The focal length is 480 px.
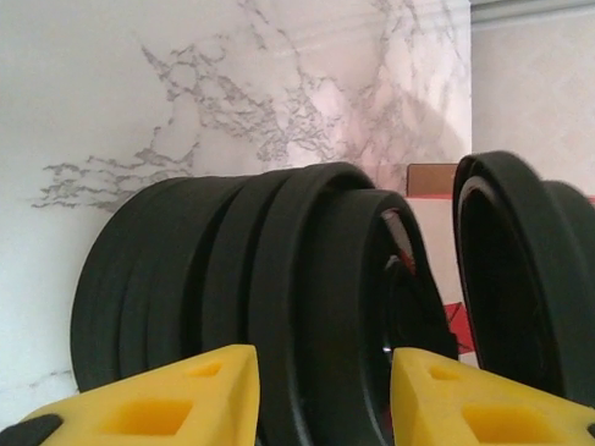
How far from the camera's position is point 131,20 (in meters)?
0.143

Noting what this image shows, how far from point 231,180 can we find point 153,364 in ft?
0.180

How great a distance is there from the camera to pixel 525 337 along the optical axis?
0.126 meters

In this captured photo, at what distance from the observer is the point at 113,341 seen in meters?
0.119

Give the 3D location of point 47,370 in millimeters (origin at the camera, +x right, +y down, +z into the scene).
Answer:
(-63, 37, 123)

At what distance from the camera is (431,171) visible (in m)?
0.357

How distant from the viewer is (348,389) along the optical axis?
10.1cm

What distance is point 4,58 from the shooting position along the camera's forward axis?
0.113m

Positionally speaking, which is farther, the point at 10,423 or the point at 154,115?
the point at 154,115

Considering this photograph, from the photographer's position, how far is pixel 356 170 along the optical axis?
136 mm

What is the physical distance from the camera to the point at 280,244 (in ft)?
0.349

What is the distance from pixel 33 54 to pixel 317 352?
0.322 feet

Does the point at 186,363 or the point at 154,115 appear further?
the point at 154,115

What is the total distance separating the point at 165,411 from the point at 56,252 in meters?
0.071

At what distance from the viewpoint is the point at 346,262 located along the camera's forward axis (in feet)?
0.347

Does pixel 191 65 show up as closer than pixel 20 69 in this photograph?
No

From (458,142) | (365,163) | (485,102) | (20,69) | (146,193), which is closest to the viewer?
(20,69)

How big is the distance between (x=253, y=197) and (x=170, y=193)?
0.100 feet

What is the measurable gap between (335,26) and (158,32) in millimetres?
132

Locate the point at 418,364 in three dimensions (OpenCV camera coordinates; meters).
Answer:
(0.021, 0.024, 0.080)

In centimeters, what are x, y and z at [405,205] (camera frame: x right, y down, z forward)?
(3.1, -0.5, 13.5)

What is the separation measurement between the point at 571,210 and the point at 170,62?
0.125 m

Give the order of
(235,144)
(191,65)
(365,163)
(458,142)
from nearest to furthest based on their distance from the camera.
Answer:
(191,65), (235,144), (365,163), (458,142)
